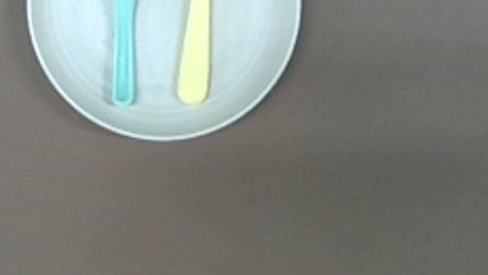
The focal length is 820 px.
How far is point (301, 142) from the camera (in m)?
0.63
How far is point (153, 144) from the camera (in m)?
0.63
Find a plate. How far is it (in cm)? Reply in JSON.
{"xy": [265, 3], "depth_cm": 61.1}
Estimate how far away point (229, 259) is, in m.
0.64
